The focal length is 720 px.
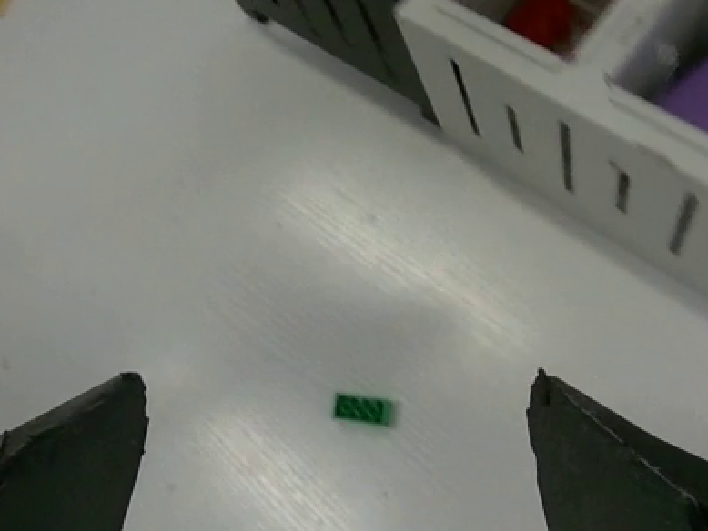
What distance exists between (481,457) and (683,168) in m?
0.191

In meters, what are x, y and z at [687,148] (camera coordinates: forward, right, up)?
(0.276, 0.129, 0.045)

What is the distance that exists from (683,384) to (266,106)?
0.319 meters

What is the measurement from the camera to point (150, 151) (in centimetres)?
52.0

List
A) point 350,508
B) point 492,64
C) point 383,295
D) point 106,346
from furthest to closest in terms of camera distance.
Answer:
point 106,346
point 383,295
point 350,508
point 492,64

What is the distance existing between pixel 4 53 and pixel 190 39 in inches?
6.92

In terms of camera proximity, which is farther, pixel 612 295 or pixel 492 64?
pixel 612 295

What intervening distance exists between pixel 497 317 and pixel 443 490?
102 mm

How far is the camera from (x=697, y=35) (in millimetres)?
348

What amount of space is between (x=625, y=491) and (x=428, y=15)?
0.277 meters

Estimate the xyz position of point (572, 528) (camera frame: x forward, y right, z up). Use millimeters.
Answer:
(117, 37, -44)

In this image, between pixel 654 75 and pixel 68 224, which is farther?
pixel 68 224

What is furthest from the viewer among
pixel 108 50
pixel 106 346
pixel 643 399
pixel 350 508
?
pixel 108 50

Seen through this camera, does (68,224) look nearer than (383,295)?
No

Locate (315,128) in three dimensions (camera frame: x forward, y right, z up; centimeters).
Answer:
(48.4, -2.6, 9.2)

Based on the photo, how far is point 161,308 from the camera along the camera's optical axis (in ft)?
1.569

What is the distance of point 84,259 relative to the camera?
51.0 centimetres

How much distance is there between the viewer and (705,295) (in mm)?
376

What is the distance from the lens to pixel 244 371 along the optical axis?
1.464 feet

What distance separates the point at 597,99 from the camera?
0.294 m

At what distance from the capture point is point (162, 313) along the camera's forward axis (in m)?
0.477

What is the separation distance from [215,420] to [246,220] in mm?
132

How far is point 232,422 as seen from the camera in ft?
1.438
